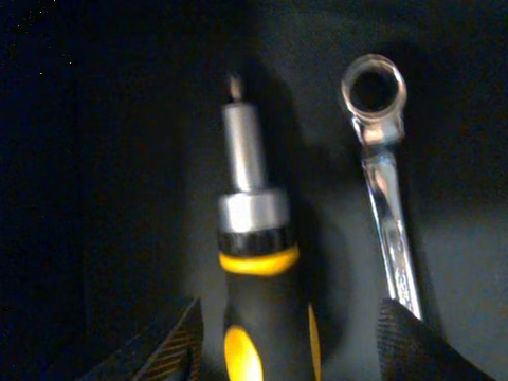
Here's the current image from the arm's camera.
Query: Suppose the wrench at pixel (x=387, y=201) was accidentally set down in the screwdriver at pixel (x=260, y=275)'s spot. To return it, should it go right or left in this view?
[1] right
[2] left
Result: 1
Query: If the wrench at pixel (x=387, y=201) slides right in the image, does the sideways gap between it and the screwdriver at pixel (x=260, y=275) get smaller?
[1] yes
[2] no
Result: 2
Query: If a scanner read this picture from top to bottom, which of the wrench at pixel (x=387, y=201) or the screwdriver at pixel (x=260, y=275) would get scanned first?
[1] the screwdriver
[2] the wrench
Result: 2
